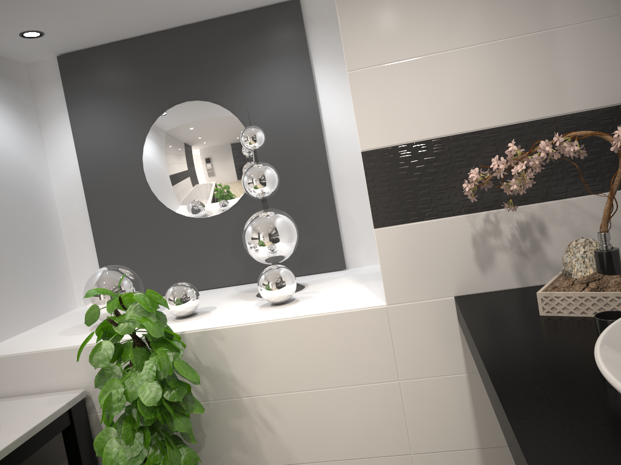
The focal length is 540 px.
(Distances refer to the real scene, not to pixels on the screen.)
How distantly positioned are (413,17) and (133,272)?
5.32 feet

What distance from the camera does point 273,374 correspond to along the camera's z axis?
2.02m

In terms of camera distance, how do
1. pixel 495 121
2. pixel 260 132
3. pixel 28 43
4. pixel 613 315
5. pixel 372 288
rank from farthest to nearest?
1. pixel 28 43
2. pixel 260 132
3. pixel 372 288
4. pixel 495 121
5. pixel 613 315

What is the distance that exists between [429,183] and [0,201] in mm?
2058

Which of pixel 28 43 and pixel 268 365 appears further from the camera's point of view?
pixel 28 43

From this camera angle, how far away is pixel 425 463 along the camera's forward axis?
1.96 metres

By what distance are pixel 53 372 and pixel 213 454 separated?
73 centimetres

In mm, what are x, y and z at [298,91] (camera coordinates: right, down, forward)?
(-63, -629, 2729)

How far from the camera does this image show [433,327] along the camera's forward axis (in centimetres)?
191

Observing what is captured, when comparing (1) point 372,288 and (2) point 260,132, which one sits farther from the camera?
(2) point 260,132

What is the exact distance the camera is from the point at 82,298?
10.0ft

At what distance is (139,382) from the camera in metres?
1.74

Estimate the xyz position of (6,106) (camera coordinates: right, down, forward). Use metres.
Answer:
(-1.56, -0.56, 2.76)

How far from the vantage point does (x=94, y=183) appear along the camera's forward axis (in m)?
2.95

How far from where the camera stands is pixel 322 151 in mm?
2736

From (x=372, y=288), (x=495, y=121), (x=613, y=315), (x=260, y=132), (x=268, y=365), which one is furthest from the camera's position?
(x=260, y=132)

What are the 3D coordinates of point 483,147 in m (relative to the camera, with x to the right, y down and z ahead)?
(0.59, -0.23, 1.83)

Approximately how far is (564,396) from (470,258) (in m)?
0.87

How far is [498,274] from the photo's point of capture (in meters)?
1.86

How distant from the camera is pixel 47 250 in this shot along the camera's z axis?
2890 mm

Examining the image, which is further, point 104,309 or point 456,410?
point 104,309

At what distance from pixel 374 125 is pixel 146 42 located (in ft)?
5.14

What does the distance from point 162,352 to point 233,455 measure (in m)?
0.58
